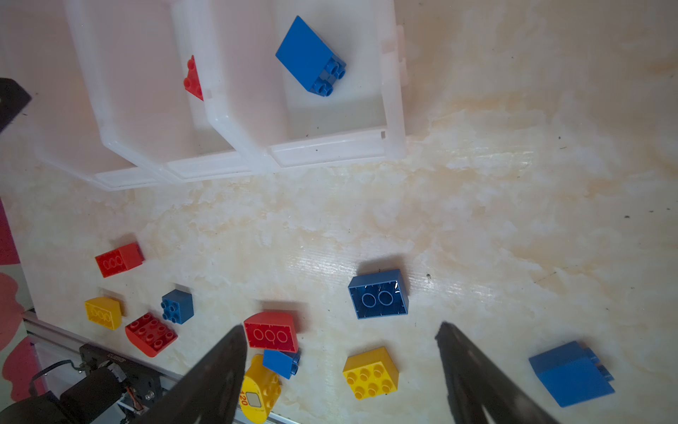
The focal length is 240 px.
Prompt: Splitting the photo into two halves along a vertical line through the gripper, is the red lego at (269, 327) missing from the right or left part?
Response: right

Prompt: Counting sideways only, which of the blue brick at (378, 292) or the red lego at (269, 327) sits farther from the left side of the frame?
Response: the blue brick

